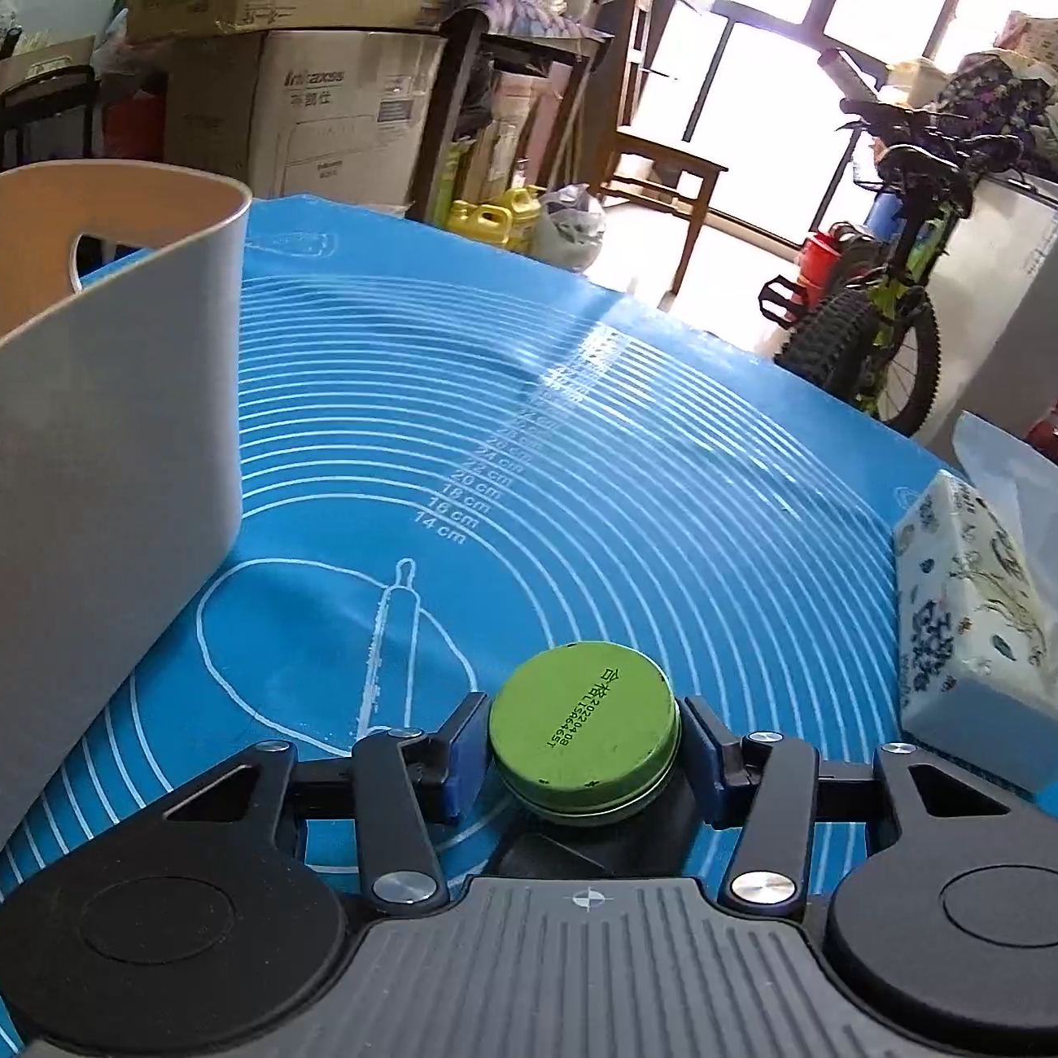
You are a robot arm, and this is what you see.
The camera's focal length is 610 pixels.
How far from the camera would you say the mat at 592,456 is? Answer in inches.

10.6 inches

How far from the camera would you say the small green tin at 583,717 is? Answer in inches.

4.9 inches

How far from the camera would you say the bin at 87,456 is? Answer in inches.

3.5 inches

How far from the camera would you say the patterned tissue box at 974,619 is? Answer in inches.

7.5 inches

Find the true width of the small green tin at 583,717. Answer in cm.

4.0 centimetres

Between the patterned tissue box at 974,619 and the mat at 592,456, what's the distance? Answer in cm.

17.4 centimetres

